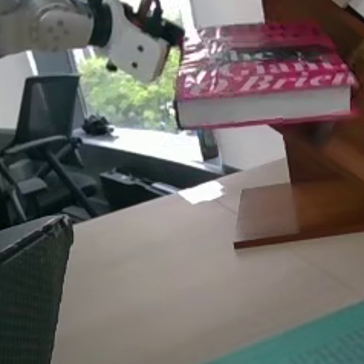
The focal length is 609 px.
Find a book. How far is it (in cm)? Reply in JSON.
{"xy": [265, 78], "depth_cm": 52.6}
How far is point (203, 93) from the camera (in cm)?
50.4
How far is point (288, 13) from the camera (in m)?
0.715
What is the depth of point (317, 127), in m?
0.641
